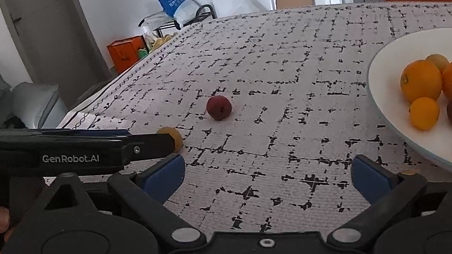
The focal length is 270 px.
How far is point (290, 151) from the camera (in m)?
0.214
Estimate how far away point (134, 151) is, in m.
0.170
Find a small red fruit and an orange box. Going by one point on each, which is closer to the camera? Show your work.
Small red fruit: at (219, 107), depth ≈ 26.5 cm
Orange box: at (123, 51), depth ≈ 233.9 cm
Depths: 26.5 < 233.9
Answer: small red fruit
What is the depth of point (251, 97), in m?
0.289
